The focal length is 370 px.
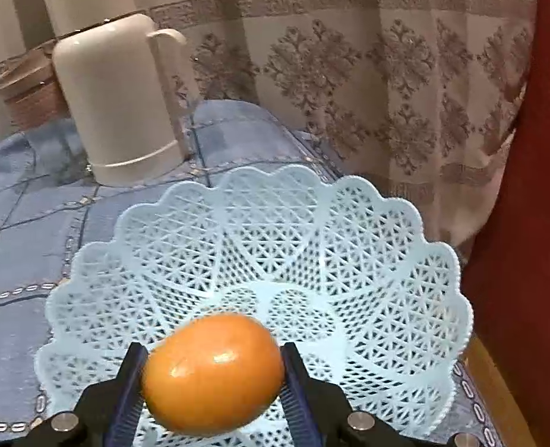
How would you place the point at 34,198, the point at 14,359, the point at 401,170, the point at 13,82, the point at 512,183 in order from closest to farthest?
the point at 14,359 → the point at 13,82 → the point at 34,198 → the point at 401,170 → the point at 512,183

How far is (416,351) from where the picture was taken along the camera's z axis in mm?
163

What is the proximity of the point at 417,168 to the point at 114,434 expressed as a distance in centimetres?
75.0

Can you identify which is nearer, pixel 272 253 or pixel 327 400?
pixel 327 400

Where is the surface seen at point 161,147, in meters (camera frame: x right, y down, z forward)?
(-0.124, -0.087, 0.389)

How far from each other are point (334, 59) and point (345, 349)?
586mm

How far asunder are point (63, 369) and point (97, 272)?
0.070 metres

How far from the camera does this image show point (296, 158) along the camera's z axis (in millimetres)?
402

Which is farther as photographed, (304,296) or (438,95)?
(438,95)

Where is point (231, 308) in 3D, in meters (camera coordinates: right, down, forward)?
(-0.027, 0.054, 0.227)

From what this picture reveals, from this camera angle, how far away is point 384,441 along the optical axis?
0.067m

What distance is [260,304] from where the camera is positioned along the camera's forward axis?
9.00 inches

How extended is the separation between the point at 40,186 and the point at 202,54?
1.127 ft

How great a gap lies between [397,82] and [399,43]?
0.251ft

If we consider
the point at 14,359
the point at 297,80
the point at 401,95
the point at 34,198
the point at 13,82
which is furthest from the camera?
the point at 401,95

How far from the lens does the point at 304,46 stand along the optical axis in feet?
1.696

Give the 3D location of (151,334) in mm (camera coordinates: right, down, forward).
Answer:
(-75, 68, 208)

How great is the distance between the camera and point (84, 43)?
29.8cm

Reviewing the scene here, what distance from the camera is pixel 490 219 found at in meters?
0.895

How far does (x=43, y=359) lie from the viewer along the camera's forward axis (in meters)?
0.142

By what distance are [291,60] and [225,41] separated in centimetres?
12.6

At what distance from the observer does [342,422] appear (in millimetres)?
75

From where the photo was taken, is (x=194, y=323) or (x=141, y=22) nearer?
(x=194, y=323)
